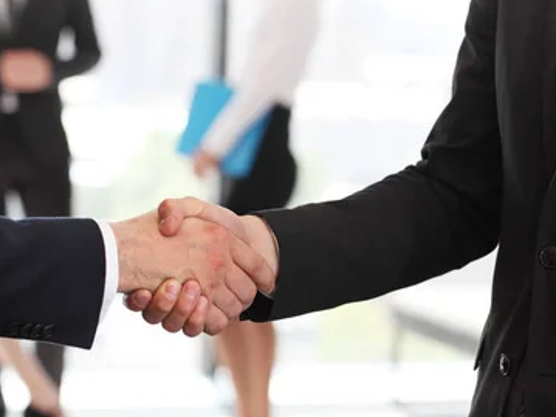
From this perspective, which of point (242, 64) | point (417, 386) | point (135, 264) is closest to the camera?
point (135, 264)

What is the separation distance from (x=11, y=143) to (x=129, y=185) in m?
0.54

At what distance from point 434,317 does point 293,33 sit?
4.94ft

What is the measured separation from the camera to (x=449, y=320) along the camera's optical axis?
4395 millimetres

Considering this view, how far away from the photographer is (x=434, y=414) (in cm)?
448

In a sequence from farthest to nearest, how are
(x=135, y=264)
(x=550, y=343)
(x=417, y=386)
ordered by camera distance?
(x=417, y=386)
(x=135, y=264)
(x=550, y=343)

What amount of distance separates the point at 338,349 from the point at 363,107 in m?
1.11

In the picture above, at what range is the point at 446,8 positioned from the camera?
14.6 feet

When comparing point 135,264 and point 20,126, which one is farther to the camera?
point 20,126

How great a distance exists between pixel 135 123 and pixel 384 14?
3.91ft

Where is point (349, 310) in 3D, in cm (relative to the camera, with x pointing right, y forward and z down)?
(33, 447, 47)

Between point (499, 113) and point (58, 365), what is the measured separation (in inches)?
117

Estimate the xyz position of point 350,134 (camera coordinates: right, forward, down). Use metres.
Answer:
(0.32, 4.29, -0.32)

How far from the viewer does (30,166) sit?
151 inches

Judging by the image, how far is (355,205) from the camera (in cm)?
166

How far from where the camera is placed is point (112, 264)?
1381 millimetres

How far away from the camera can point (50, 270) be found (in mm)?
1305

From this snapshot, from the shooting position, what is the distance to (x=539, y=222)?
1.29 metres

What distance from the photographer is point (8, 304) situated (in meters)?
1.28

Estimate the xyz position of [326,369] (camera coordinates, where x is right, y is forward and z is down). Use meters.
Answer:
(0.22, 4.47, 0.74)

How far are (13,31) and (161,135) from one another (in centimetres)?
74

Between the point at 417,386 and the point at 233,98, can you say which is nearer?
the point at 233,98
